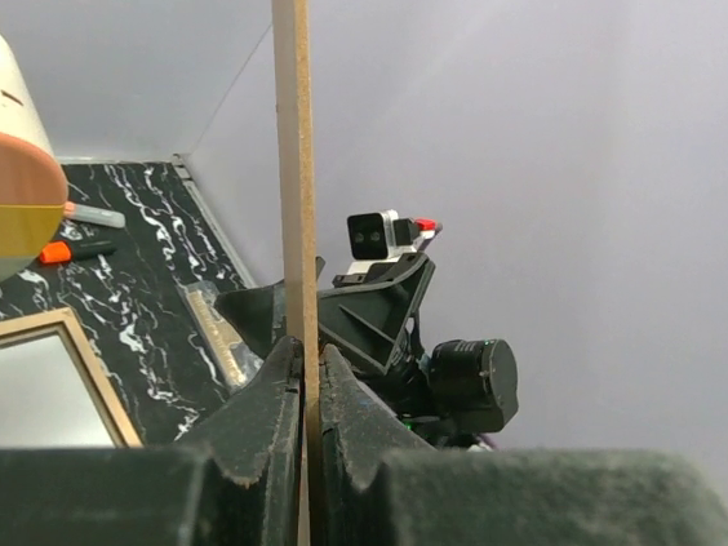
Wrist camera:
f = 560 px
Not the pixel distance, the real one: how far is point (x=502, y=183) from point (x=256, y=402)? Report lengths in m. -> Roughly 0.656 m
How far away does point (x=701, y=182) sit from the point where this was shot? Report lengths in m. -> Roughly 0.600 m
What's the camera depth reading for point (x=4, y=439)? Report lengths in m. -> Roughly 0.519 m
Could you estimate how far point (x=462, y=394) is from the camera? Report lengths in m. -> Roughly 0.441 m
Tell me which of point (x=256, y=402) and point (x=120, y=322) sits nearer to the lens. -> Point (x=256, y=402)
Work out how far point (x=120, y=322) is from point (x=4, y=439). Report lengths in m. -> Roughly 0.207 m
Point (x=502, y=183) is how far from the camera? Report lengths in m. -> Roughly 0.711 m
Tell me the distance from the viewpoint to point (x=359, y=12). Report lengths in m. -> Roughly 0.772 m
